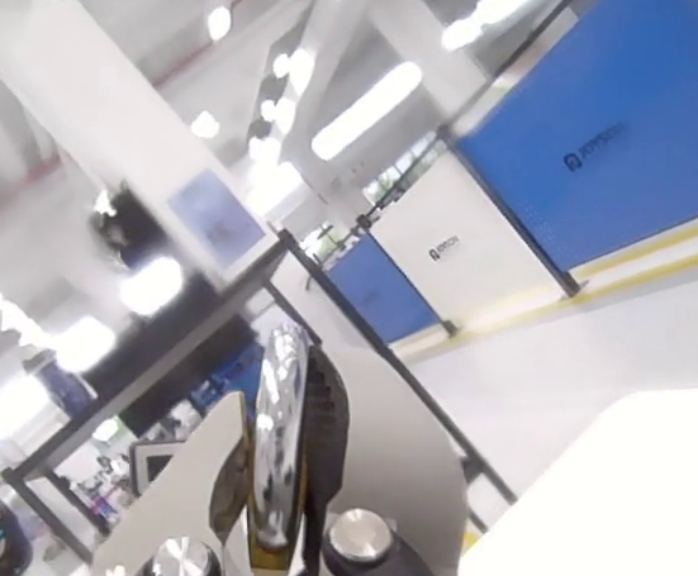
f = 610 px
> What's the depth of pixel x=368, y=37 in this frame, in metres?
Depth: 6.54m.
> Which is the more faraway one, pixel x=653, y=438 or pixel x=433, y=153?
My answer is pixel x=433, y=153.
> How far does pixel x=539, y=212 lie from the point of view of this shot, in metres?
It's roughly 3.51m from the lens.
